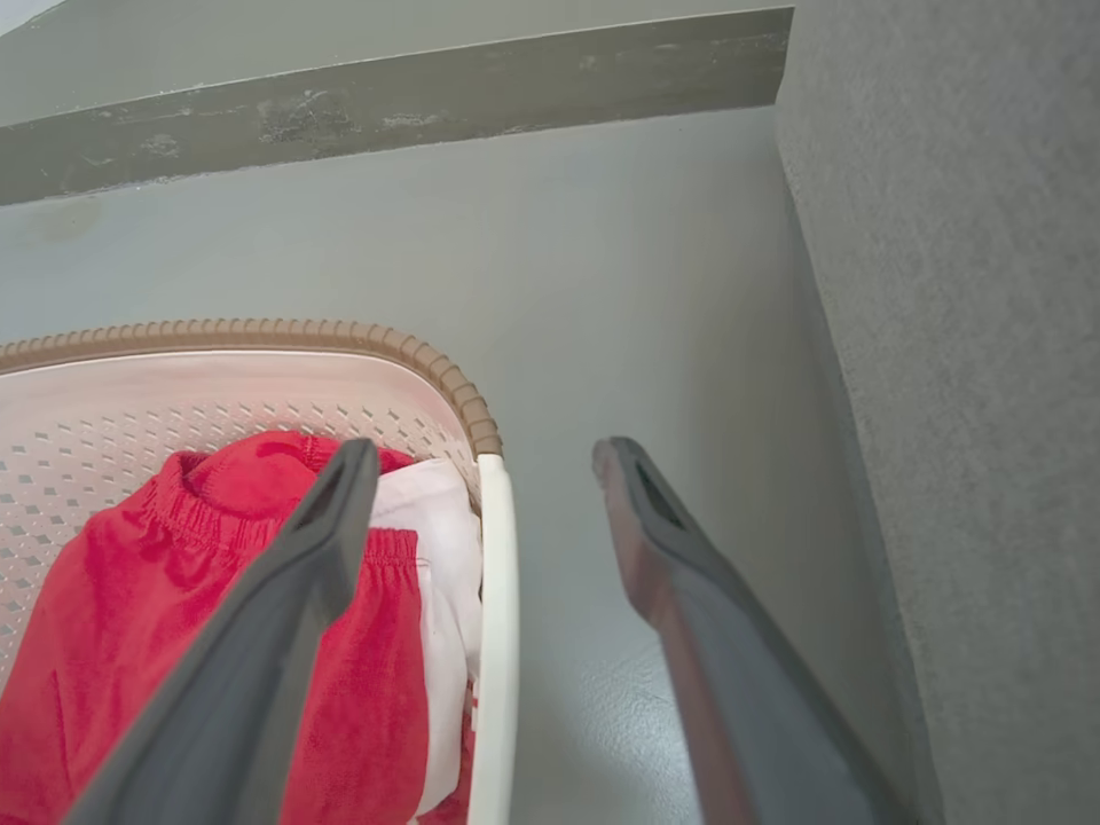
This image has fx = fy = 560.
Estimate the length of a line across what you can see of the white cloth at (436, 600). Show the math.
Actual size: about 10.7 cm
Edge pixels: (415, 464), (460, 744)
Size in the image = sqrt((460 - 415)^2 + (744 - 464)^2) = 284 px
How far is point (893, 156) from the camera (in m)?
0.167
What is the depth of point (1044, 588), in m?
0.112
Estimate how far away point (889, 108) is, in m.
0.169
